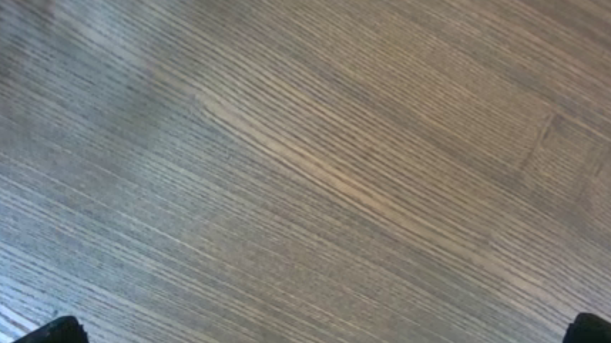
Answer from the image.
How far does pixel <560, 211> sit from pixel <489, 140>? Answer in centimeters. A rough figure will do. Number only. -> 6
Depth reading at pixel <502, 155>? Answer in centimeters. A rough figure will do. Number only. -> 24
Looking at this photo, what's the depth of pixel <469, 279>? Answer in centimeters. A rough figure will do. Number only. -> 23
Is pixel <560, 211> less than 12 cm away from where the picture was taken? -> No
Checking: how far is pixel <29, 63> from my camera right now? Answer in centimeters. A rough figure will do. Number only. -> 23
